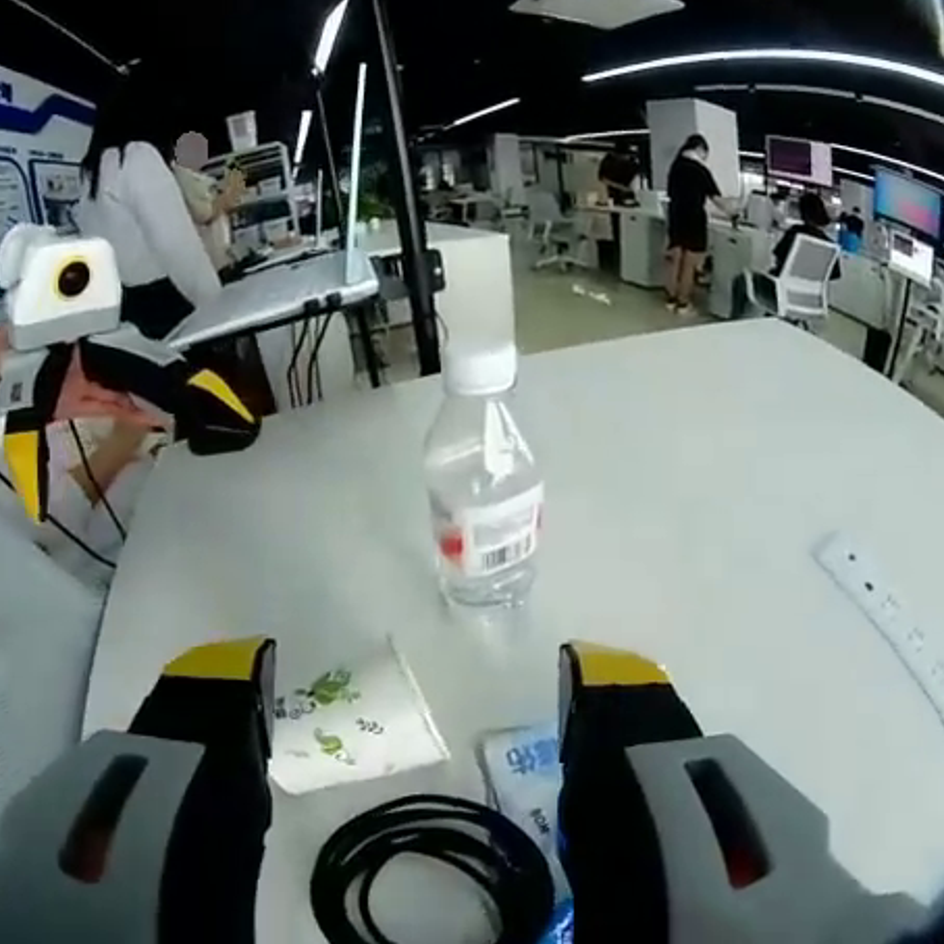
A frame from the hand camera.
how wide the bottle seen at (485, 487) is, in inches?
2.1 inches
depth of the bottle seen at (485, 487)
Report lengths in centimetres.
19.2 centimetres
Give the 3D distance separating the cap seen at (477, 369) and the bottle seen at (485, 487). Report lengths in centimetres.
5.3 centimetres
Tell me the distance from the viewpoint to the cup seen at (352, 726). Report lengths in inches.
6.3 inches
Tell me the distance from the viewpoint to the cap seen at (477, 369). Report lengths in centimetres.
17.2 centimetres
